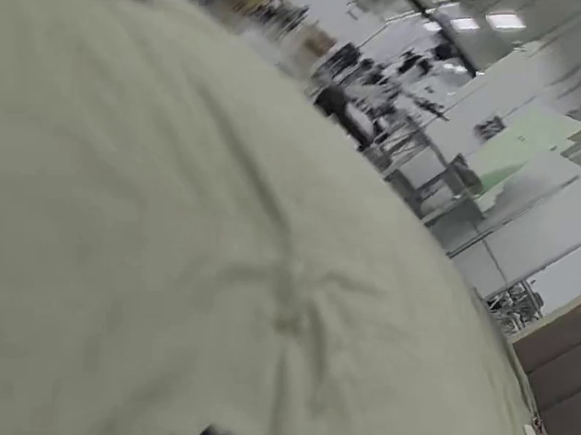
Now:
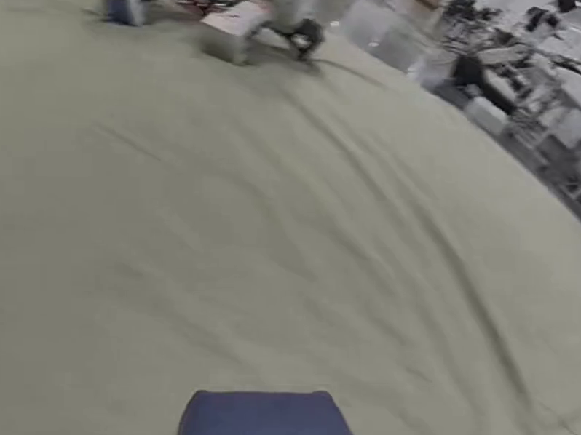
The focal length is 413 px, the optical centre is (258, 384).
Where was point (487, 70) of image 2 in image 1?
[350, 104]
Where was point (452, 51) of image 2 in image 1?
[322, 84]
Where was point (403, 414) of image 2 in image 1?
[88, 153]
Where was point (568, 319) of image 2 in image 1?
[366, 230]
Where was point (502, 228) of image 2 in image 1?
[298, 142]
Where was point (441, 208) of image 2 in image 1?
[226, 95]
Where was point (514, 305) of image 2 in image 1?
[291, 179]
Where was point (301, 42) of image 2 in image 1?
out of view
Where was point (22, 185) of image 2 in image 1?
out of view
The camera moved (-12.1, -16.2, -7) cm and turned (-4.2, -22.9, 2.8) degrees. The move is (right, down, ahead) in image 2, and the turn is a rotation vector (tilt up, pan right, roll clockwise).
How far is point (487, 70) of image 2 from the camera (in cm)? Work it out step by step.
Match in image 1: (350, 104)
Lens distortion: too large to triangulate
Estimated depth ~ 255.3 cm
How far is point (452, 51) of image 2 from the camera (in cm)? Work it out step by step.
Match in image 1: (322, 84)
Lens distortion: too large to triangulate
Estimated depth ~ 294.0 cm
